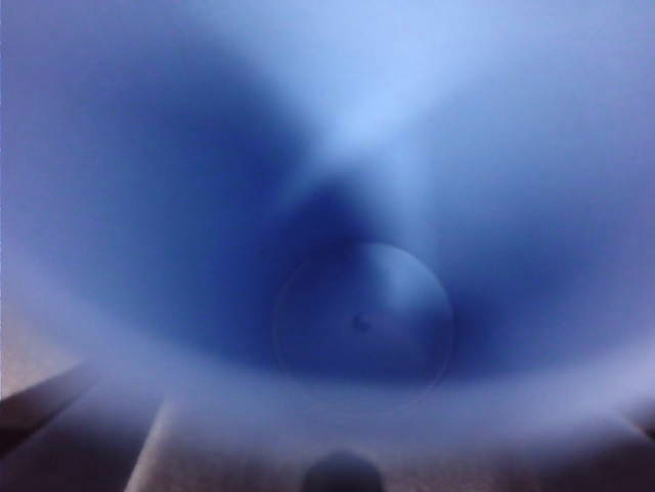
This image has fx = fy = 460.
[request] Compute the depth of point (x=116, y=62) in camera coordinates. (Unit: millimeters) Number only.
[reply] 95
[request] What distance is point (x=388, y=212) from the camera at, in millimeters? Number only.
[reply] 147
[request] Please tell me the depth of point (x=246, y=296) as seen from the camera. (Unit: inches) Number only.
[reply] 5
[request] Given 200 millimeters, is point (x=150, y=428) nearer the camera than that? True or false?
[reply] True.
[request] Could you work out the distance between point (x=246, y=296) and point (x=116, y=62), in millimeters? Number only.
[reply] 69
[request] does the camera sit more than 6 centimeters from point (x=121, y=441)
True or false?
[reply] True.
